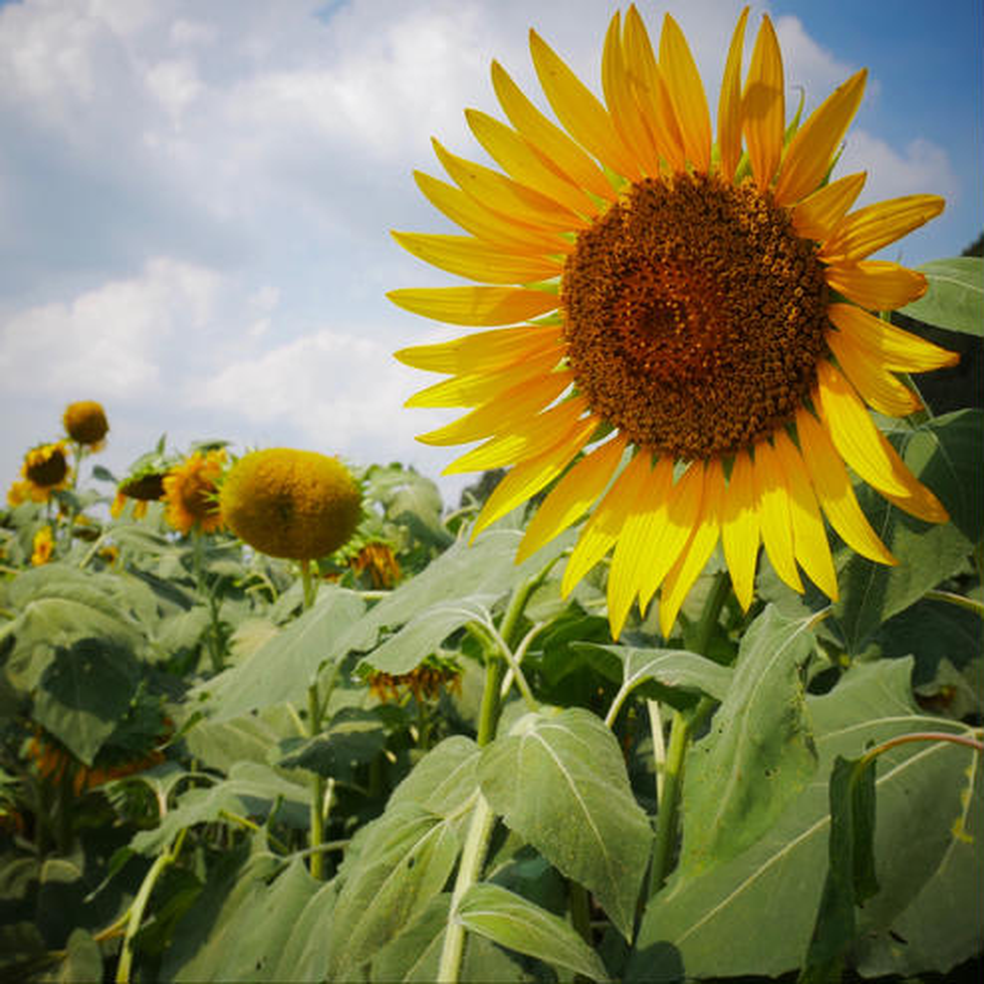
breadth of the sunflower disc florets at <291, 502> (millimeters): 111
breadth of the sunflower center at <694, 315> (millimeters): 122
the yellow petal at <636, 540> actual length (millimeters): 90
